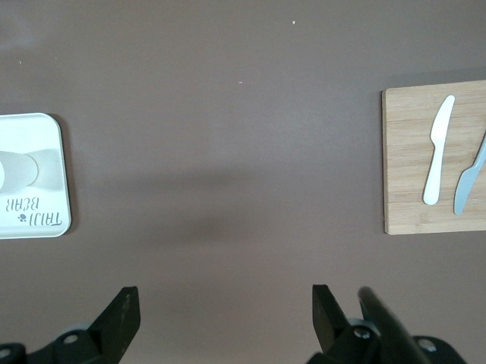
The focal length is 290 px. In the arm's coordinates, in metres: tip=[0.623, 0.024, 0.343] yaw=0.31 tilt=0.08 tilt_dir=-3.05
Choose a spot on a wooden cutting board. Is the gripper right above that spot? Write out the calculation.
Wooden cutting board: pixel (411, 108)
Where the gripper would land: (252, 198)
Offset right in the picture ≈ 0.253 m
Offset up in the picture ≈ 0.144 m
Picture right, in the arm's axes = (cos(yaw), sin(yaw)) = (cos(0.31), sin(0.31)) = (0.952, 0.305)
Picture up, in the arm's axes = (-sin(yaw), cos(yaw)) = (-0.305, 0.952)
Move = offset right · picture right + offset up · picture up = 0.253 · (0.952, 0.305) + 0.144 · (-0.305, 0.952) = (0.197, 0.214) m
New position = tip + move = (0.623, 0.024) + (0.197, 0.214) = (0.820, 0.238) m
Distance to move = √(0.197² + 0.214²) = 0.291 m
Lined up (within 0.02 m)? 0.291 ≥ 0.02, so no
